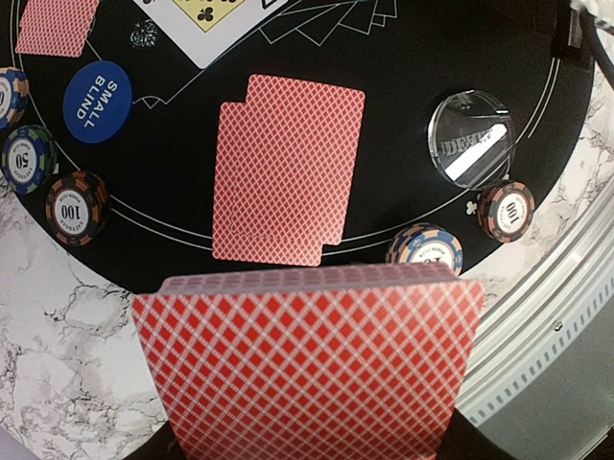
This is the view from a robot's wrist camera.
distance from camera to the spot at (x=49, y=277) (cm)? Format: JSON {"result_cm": 17.6}
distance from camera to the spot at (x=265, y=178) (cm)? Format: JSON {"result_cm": 17.2}
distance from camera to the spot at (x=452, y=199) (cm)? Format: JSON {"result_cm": 18.6}
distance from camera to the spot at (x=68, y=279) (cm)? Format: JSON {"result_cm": 17.8}
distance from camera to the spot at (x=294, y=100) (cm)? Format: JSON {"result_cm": 16.1}
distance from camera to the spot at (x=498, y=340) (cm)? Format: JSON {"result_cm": 23.0}
